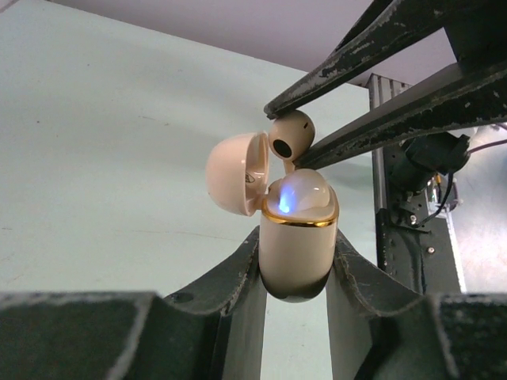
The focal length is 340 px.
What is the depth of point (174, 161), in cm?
51.1
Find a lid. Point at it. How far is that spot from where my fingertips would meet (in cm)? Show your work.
Where the fingertips would meet: at (298, 234), depth ~ 14.9 cm
Lid: at (236, 169), depth ~ 8.9 cm
Ahead = object depth - fingertip depth = 8.9 - 14.9 = -6.0 cm
Right of the fingertips ~ -1.6 cm
Down from the fingertips ~ -2.4 cm
Distance = sqrt(ahead**2 + right**2 + down**2) = sqrt((-6.0)**2 + (-1.6)**2 + (-2.4)**2) = 6.7 cm
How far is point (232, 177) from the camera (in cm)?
9.0
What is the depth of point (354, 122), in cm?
10.5
